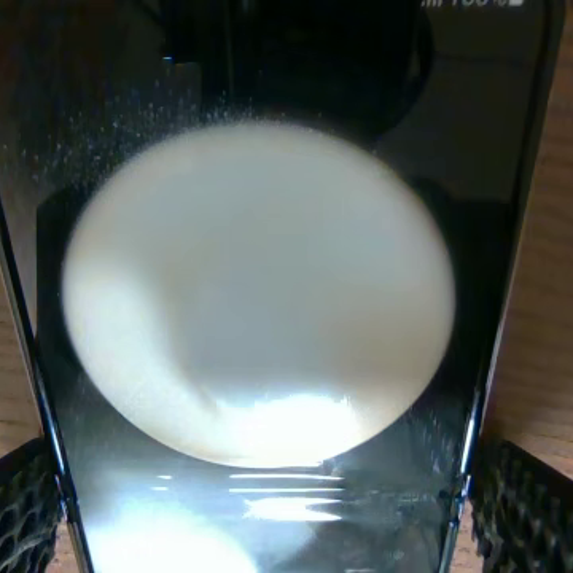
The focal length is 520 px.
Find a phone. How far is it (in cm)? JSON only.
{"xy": [414, 77], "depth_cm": 6.2}
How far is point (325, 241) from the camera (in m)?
0.069
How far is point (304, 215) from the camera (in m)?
0.068
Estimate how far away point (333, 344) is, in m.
0.075
